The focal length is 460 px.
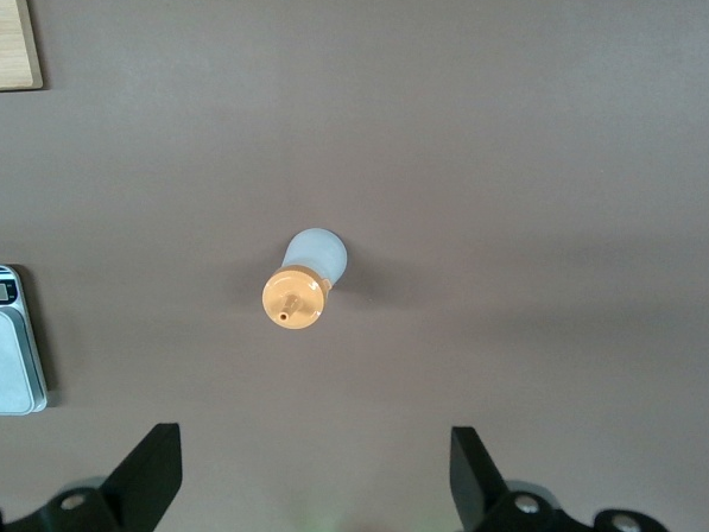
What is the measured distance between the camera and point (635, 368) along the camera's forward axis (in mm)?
549

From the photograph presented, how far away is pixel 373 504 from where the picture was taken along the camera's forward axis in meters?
0.630

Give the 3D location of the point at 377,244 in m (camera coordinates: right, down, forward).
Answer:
(0.026, -0.025, 0.531)

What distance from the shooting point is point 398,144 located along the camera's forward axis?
0.500 m

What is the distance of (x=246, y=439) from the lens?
61.5 centimetres

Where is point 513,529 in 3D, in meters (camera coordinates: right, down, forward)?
(0.033, 0.055, 0.095)

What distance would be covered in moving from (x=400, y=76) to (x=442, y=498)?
21.12 inches

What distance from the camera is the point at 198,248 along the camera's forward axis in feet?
1.798

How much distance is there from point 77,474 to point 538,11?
827 millimetres

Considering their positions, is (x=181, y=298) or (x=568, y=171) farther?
(x=181, y=298)

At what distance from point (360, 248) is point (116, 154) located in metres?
0.301

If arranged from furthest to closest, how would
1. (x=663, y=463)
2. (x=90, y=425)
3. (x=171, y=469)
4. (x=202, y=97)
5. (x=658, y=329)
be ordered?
(x=90, y=425), (x=663, y=463), (x=658, y=329), (x=202, y=97), (x=171, y=469)

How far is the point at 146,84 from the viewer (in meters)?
0.502

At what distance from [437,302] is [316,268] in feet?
0.627

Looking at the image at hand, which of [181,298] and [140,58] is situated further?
[181,298]

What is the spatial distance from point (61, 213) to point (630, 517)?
62.3 cm

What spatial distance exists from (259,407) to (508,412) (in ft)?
1.049

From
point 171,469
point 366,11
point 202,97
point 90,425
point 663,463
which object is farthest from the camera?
point 90,425

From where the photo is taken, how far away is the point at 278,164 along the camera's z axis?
0.515 metres

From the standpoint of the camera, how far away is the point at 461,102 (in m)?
0.484

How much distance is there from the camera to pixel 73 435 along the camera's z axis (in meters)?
0.632

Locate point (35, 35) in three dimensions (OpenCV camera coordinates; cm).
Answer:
(-34.9, -25.3, 49.6)

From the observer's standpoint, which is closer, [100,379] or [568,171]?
[568,171]
